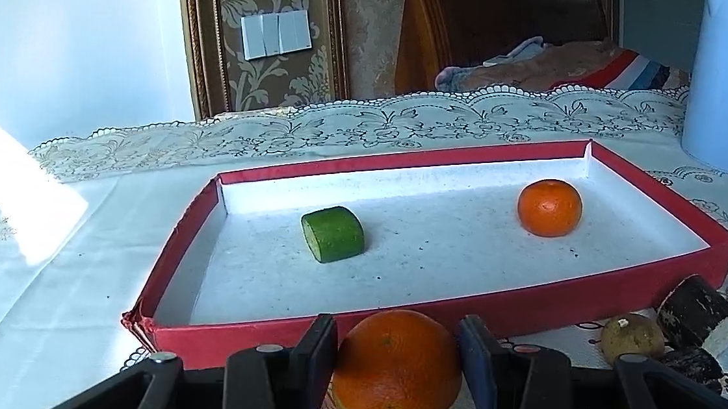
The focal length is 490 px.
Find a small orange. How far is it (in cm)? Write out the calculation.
Pixel: (548, 206)
Edge pixels: (549, 178), (549, 237)
Apparent size = 237 - 178 = 59 px
Physical size ~ 4.0 cm
Depth = focal length * physical size / apparent size = 490 * 4.0 / 59 = 33.2 cm
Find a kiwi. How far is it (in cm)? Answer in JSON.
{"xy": [631, 336], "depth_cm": 20.1}
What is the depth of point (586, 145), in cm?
40.8
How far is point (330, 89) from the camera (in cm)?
116.1
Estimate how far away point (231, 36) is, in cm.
90.4
